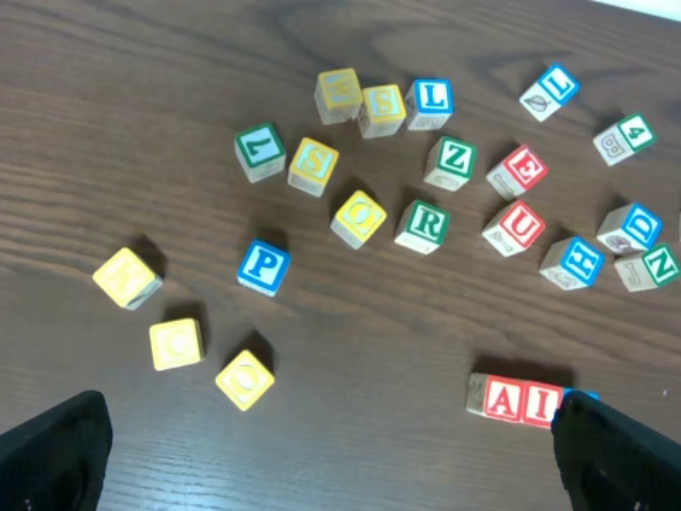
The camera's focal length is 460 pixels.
Along where the gripper points, the separation between its tips and the blue-bordered wooden cube at column 266, row 263 is twenty-two centimetres.
Measured along the approach axis, the fingertips are short of the yellow block at column 244, row 381 by seventeen centimetres.
To reach the yellow block at column 244, row 381, the hand has to go left.
With respect to the gripper tips, the lateral displacement of the blue-bordered wooden cube at column 266, row 263 is four centimetres left.
